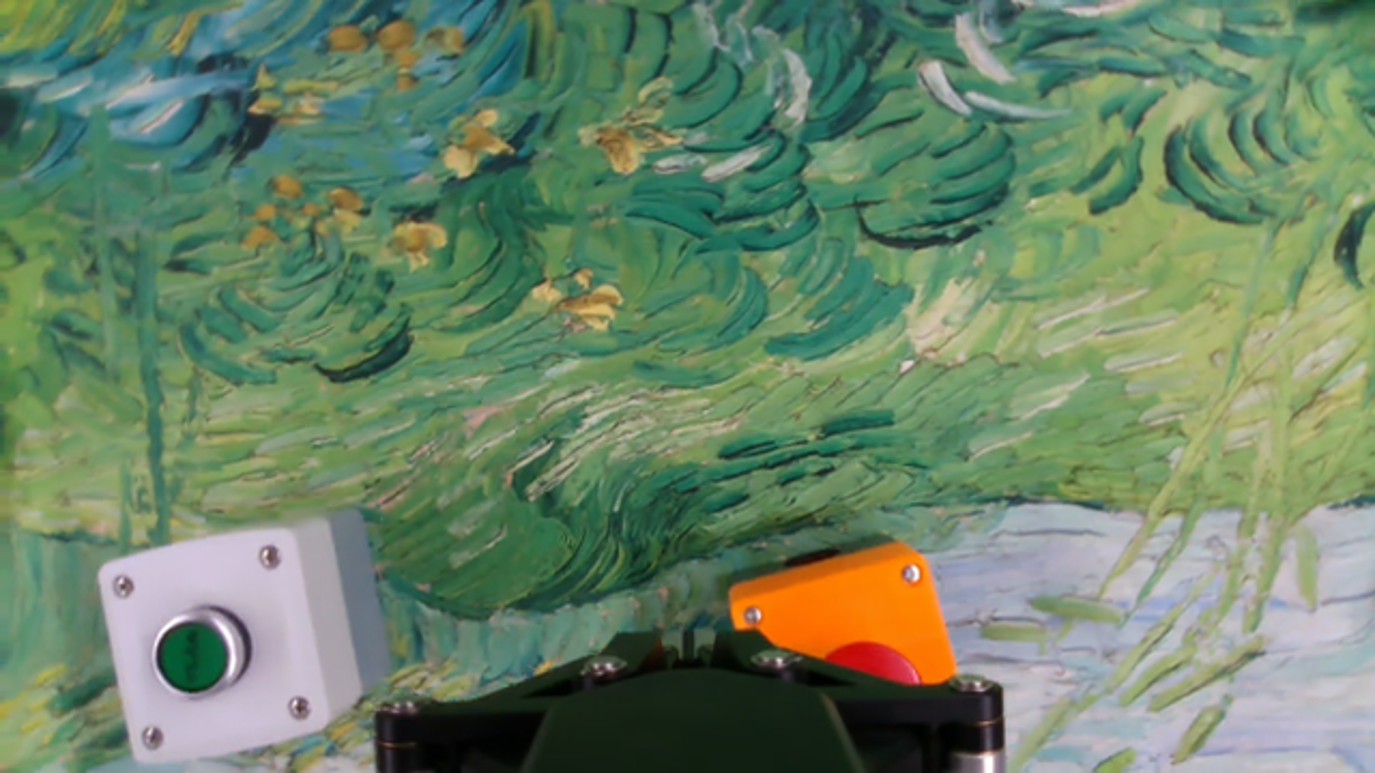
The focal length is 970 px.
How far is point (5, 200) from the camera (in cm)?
41.2
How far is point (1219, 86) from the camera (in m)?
0.413
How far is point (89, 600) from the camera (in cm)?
41.0
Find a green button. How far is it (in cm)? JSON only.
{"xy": [233, 636], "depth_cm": 32.9}
